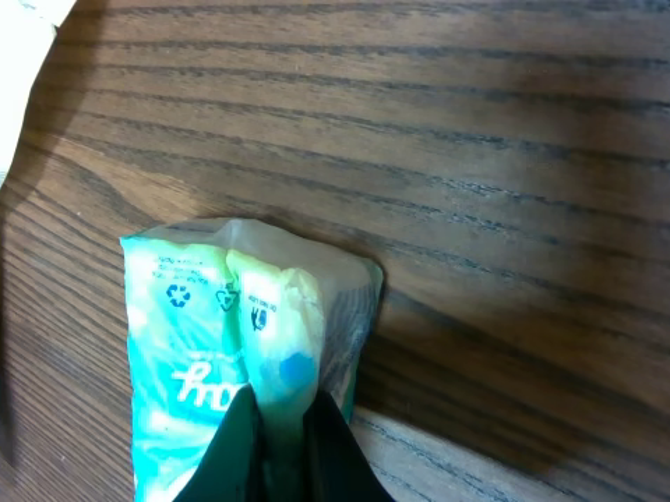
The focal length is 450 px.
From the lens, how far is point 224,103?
0.331ft

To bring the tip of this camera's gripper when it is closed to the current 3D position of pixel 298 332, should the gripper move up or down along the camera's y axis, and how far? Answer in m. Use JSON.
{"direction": "up", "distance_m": 0.020}

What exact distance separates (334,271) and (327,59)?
42 millimetres

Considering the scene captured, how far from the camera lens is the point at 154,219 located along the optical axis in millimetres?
117

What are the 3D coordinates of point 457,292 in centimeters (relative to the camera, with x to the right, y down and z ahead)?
(2.3, 0.8, 8.9)

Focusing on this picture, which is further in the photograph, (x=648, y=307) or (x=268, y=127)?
(x=268, y=127)

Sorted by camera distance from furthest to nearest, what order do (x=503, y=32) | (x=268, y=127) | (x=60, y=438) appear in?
(x=60, y=438) > (x=268, y=127) > (x=503, y=32)

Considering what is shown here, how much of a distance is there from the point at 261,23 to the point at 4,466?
0.21m

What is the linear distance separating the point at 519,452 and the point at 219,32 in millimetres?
107

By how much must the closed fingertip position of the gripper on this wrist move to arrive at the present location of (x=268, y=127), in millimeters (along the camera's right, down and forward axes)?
(-7, -61, 3)

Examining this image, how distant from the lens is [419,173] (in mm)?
87

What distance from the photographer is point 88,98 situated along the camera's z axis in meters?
0.12

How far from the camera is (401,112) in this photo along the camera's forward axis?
0.281 feet

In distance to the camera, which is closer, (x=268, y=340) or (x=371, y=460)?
(x=268, y=340)

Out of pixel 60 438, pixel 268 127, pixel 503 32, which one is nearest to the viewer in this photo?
pixel 503 32

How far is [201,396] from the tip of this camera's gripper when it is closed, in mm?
21

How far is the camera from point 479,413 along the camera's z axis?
0.09m

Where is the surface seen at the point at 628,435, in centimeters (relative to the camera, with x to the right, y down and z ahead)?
(5.1, 3.2, 8.2)

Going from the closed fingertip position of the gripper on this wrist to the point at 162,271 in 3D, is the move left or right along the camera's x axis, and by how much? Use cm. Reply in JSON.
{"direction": "left", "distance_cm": 2.9}

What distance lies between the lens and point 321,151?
0.09m

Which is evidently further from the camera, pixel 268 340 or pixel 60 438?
pixel 60 438

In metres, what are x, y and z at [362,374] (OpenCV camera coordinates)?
(0.006, 0.027, 0.101)

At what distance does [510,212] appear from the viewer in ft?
0.27

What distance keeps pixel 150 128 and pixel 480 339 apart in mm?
92

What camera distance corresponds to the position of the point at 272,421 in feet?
0.27

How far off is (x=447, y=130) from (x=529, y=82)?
0.01 metres

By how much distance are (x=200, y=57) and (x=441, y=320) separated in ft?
0.26
